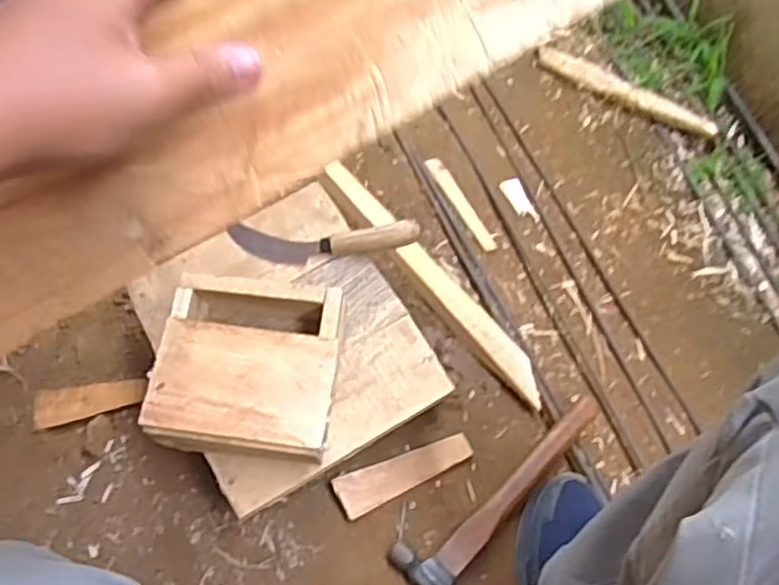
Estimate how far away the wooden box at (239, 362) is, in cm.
64.2
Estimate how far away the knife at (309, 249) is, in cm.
72.3
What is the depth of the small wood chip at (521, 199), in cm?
97.4
